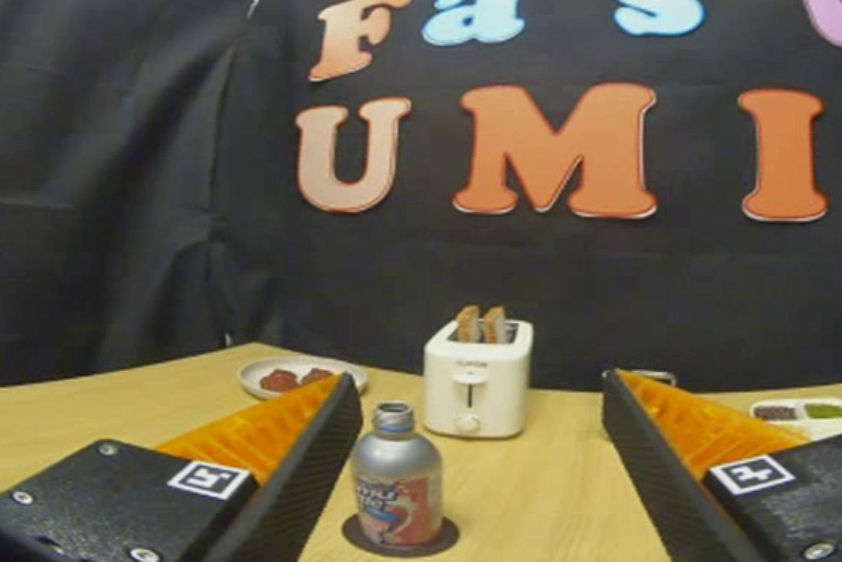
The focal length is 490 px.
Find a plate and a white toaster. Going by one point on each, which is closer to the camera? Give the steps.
Plate: pixel (298, 365), depth ≈ 76.5 cm
White toaster: pixel (476, 375), depth ≈ 51.3 cm
Depths: 51.3 < 76.5
Closer to the camera: white toaster
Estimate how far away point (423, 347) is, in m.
0.879
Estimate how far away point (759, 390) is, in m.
0.673
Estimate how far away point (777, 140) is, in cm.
69.8
